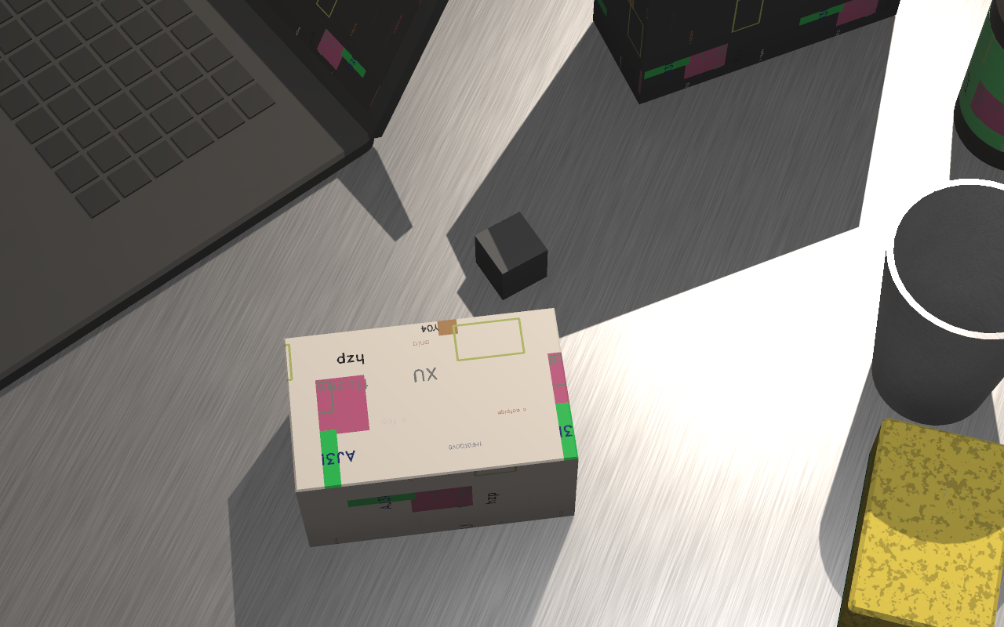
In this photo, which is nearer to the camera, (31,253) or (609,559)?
(609,559)

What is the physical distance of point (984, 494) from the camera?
0.816 meters

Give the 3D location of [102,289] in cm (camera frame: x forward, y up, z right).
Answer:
(89.7, 1.2, -19.4)

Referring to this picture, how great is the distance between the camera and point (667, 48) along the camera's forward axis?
92.7cm

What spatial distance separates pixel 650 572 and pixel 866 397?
0.138 metres

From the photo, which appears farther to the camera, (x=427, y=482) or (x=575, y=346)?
(x=575, y=346)

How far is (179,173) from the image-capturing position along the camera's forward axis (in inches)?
36.58

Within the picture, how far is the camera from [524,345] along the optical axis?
0.821m

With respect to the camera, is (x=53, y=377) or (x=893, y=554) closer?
(x=893, y=554)

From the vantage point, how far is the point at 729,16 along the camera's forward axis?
0.925 metres

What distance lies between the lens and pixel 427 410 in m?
0.806

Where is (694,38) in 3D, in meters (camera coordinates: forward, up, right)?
(0.930, 0.139, 0.097)

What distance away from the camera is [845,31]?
0.982 m

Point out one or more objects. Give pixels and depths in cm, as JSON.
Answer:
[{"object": "box", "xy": [431, 427], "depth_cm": 80.2}, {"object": "cup", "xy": [952, 287], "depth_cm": 86.9}]

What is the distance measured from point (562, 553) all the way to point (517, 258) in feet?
0.477

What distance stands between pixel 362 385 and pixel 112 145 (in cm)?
21.9

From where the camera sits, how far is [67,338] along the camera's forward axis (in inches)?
34.95

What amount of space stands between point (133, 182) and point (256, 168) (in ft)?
0.201
